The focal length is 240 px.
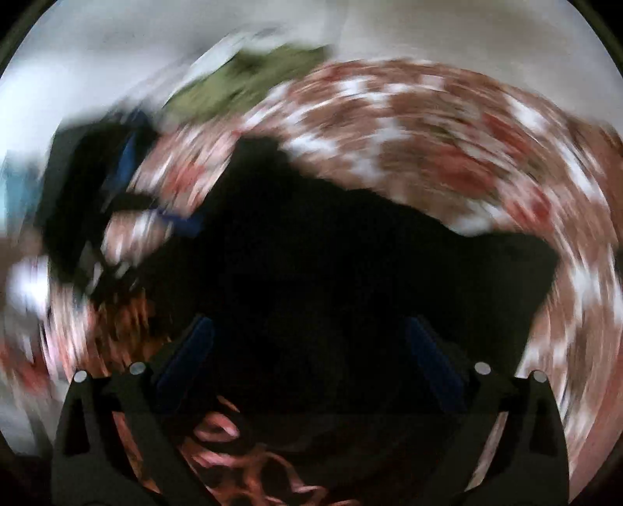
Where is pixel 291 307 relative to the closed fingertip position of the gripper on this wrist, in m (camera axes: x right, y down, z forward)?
(-0.026, 0.025, 0.135)

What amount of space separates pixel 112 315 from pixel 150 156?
2.163 feet

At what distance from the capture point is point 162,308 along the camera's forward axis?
12.02 inches

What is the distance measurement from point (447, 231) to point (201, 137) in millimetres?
718

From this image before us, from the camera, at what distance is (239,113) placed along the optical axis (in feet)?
2.036

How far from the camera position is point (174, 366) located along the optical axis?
0.073 metres

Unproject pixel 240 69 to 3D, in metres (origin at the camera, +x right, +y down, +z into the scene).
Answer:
(-0.238, -0.600, 0.580)

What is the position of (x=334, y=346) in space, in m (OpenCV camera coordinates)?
(0.022, 0.096, 0.232)

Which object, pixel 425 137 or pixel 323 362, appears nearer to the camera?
pixel 323 362

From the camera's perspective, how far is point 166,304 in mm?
307

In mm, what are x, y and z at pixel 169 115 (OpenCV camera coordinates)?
(-498, -480, 615)

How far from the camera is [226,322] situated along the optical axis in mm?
272

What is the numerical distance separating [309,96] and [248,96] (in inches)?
7.51

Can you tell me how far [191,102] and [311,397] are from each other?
0.813m

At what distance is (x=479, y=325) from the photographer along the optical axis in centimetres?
20.5

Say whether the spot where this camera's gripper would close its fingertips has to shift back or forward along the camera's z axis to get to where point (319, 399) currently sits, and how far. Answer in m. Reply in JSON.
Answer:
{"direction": "forward", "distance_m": 0.081}

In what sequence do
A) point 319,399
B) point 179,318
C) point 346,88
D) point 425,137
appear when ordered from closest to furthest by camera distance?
point 319,399 → point 179,318 → point 425,137 → point 346,88

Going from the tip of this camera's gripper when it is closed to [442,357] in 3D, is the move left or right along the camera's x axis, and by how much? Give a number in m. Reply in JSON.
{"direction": "right", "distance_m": 0.051}

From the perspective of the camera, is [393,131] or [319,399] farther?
[393,131]

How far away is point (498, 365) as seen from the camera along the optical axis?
17.7cm

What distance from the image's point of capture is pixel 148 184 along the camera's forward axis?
0.564 meters

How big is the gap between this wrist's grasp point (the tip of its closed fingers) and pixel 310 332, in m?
0.125

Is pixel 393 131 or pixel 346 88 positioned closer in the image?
pixel 393 131

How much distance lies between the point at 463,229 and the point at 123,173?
97.4 centimetres

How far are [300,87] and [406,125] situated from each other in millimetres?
385

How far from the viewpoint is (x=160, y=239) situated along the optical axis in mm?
407

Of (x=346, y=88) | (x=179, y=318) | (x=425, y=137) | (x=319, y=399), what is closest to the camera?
(x=319, y=399)
